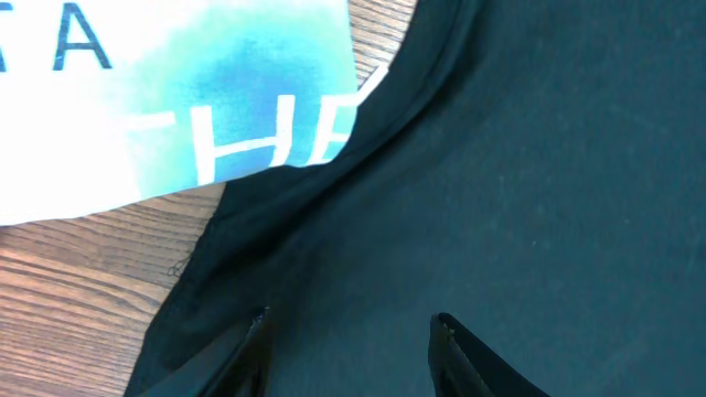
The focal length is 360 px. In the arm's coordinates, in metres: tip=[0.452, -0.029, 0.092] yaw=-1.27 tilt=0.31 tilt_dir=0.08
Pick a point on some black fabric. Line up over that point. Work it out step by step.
Black fabric: pixel (501, 210)
Where the gripper would land: (339, 233)
Offset right in the picture ≈ 0.089 m
Offset up in the picture ≈ 0.013 m
Picture right, in the arm's axes = (cos(yaw), sin(yaw)) = (cos(-1.27), sin(-1.27)) = (0.296, -0.955)
Picture up, in the arm's axes = (-sin(yaw), cos(yaw)) = (0.955, 0.296)
Move = offset right × picture right + offset up × picture up = 0.089 × (0.296, -0.955) + 0.013 × (0.955, 0.296) = (0.039, -0.081) m
Target = tip + move = (0.452, -0.029) + (0.039, -0.081) = (0.491, -0.110) m
Length of the move = √(0.039² + (-0.081)²) = 0.090 m
Lined up before moving (within 0.02 m)? 0.090 ≥ 0.02, so no
